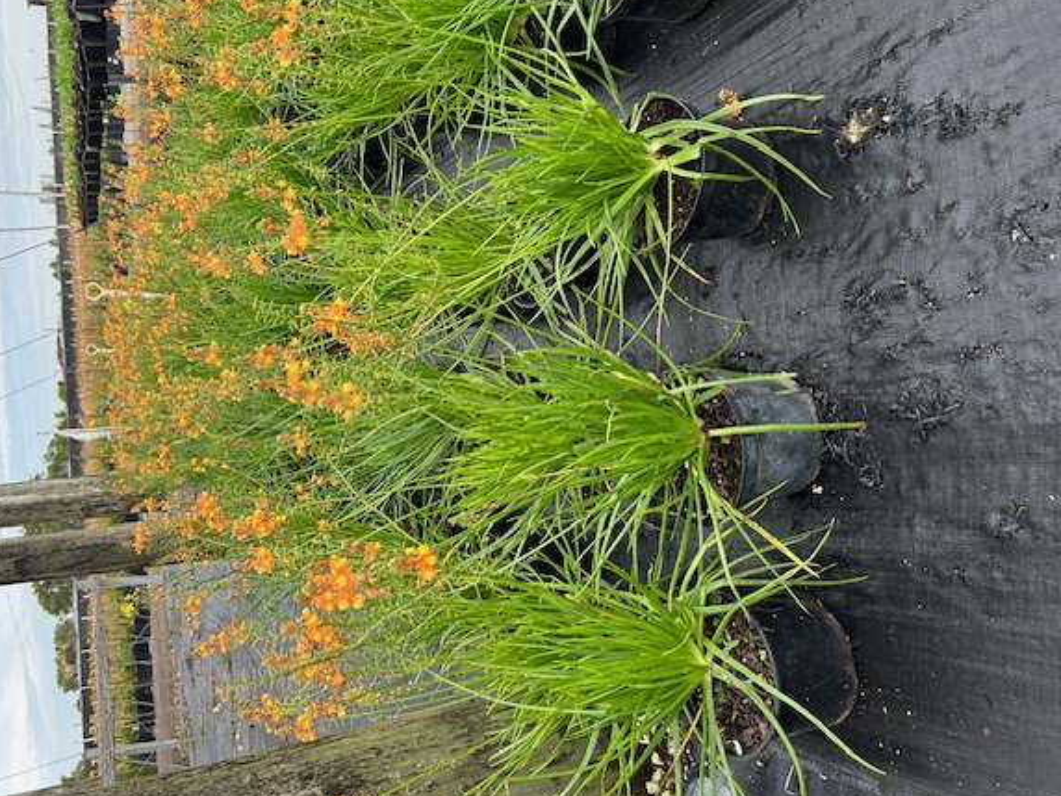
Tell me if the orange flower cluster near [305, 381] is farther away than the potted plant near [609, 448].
Yes.
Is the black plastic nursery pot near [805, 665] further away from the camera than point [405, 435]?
No.
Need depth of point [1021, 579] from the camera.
0.925 metres.
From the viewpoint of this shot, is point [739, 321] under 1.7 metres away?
Yes.
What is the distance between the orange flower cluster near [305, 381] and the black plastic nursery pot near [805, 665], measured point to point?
0.699 metres.
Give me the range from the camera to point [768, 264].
1.148 metres.
